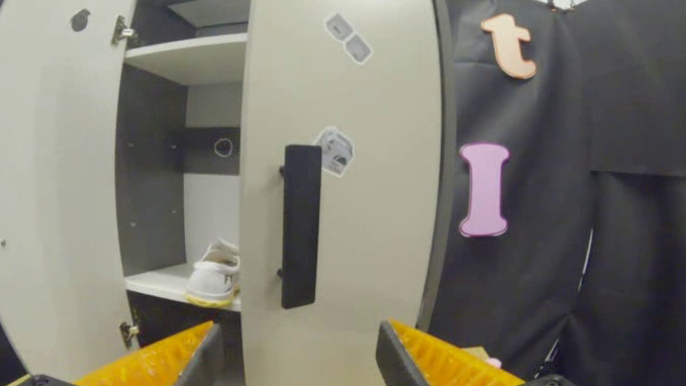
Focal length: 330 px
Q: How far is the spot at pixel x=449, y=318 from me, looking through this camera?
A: 958 mm
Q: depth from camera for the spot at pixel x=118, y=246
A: 430 mm
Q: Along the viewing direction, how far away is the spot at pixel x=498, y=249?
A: 934 mm
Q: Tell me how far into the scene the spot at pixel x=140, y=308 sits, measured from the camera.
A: 475 mm
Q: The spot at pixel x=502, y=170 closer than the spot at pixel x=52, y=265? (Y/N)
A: N
